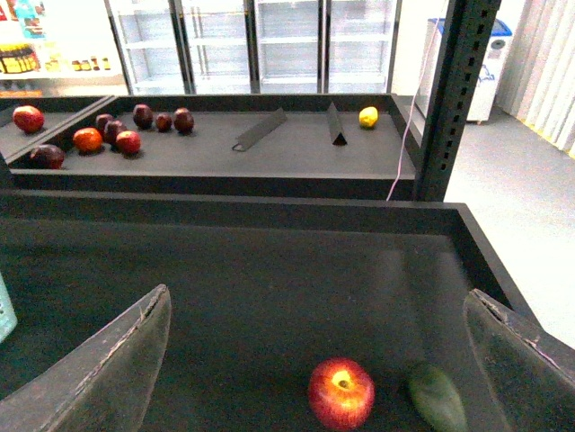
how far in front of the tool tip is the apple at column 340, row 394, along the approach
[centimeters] 18
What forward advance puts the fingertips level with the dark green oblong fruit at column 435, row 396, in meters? 0.19
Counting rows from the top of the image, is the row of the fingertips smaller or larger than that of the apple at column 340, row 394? smaller
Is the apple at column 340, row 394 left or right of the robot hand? right
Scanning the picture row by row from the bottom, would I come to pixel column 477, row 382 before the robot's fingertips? yes
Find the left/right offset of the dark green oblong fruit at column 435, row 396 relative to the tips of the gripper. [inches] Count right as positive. +7
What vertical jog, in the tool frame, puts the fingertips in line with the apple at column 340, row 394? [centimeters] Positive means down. +32
